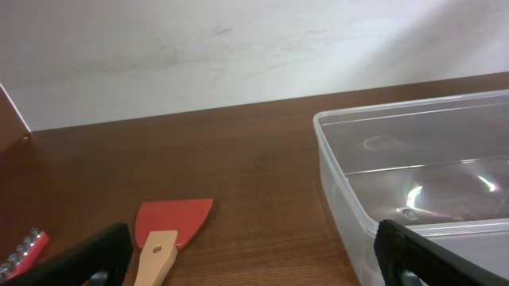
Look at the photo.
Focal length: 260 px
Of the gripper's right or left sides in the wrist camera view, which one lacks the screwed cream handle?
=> Right
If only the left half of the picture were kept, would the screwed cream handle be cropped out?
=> No
